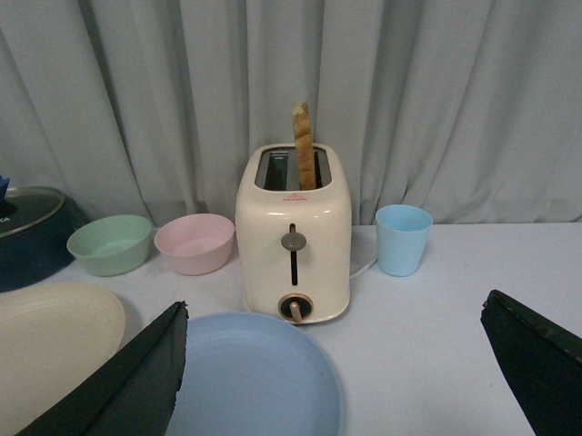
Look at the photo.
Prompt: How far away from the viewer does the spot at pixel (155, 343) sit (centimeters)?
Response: 8.3 centimeters

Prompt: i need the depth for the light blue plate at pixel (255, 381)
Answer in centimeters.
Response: 36.7 centimeters

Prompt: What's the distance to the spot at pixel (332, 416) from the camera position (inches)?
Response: 12.5 inches

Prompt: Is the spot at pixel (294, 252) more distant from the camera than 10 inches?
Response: yes

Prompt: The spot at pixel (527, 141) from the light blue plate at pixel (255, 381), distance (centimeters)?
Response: 50.3 centimeters

